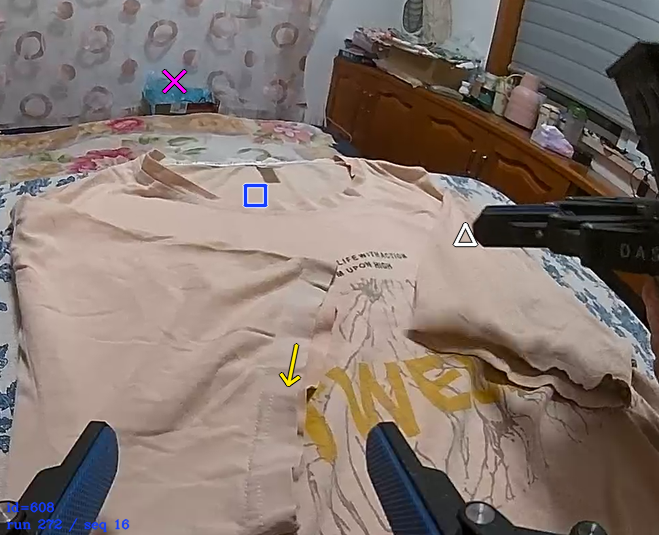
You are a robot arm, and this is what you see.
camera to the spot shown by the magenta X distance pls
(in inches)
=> About 70.6 inches.
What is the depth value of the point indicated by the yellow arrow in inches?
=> Around 7.4 inches.
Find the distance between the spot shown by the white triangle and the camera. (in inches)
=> Estimated at 14.8 inches.
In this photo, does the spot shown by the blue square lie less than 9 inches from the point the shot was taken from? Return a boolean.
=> False
